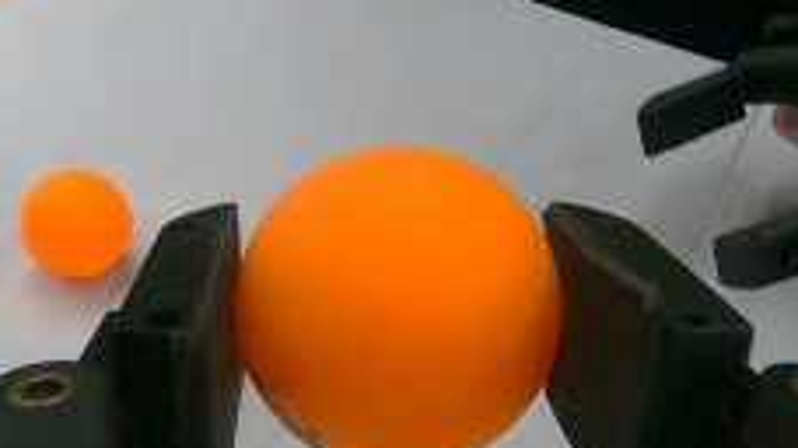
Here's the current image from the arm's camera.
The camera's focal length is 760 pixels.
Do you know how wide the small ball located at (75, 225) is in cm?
3.8
